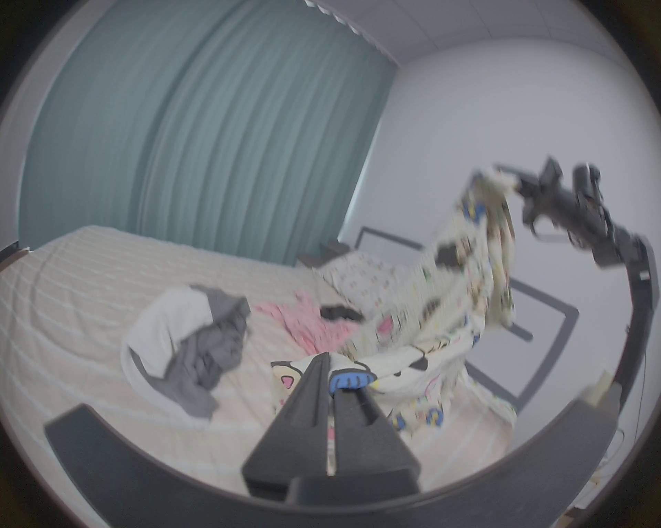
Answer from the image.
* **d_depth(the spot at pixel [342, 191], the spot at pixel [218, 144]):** 0.67 m
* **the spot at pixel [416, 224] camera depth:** 1.08 m
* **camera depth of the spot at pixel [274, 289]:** 0.85 m
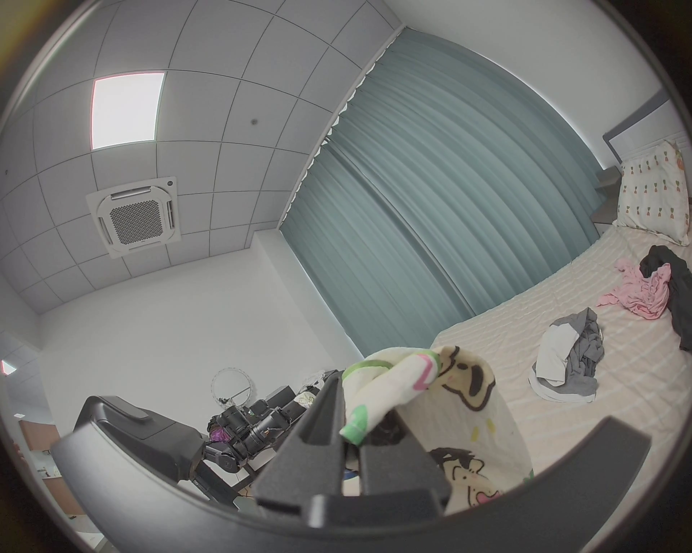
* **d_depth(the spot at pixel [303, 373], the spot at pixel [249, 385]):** 0.40 m
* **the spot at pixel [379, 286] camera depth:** 2.10 m
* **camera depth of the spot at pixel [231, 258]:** 2.71 m
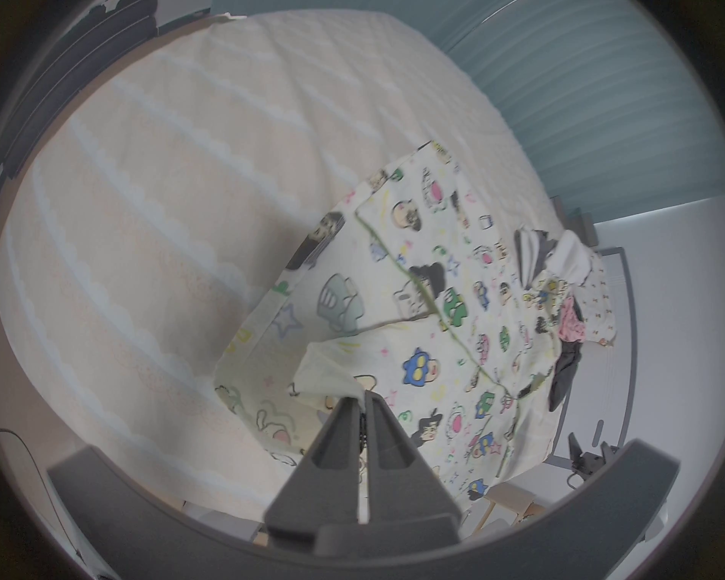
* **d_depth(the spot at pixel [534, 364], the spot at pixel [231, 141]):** 0.16 m
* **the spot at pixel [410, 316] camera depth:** 0.19 m
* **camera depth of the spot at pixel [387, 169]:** 0.20 m
